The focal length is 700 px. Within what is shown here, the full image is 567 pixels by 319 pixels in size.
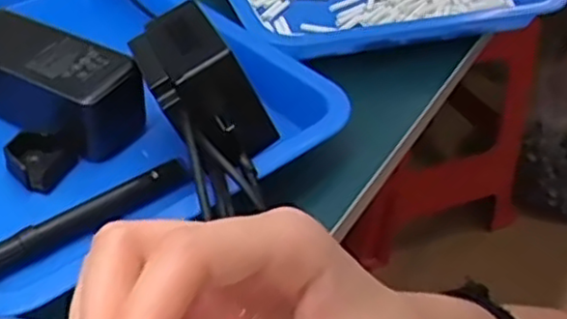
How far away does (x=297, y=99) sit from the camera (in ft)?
1.498

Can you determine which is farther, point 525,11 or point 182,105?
point 525,11

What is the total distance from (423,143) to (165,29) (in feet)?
4.526

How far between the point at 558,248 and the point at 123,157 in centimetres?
129.3

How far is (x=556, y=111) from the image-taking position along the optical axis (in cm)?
151.5

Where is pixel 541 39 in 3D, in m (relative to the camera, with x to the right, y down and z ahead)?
(0.475, -0.225, 1.341)

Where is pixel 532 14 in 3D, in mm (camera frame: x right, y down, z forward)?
(191, -113, 555)

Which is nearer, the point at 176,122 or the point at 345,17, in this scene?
the point at 176,122

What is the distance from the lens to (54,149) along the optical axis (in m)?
0.421

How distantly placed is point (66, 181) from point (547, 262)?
1.301m

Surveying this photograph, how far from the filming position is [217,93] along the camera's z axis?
1.245 ft

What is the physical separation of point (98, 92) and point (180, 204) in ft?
0.280

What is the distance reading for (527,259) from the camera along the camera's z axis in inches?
59.04

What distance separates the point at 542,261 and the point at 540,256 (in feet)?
0.034

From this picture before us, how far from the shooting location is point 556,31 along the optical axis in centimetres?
133.6

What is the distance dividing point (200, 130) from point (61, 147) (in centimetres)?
10.8

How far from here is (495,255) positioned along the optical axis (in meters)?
1.487

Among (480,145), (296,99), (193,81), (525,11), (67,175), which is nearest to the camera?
(193,81)

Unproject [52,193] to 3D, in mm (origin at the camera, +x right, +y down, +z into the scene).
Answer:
(-135, 20, 401)

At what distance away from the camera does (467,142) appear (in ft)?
5.569

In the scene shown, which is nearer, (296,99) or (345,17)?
(296,99)

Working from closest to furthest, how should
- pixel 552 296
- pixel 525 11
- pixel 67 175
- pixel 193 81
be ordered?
pixel 193 81 → pixel 67 175 → pixel 525 11 → pixel 552 296

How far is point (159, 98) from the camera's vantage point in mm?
368
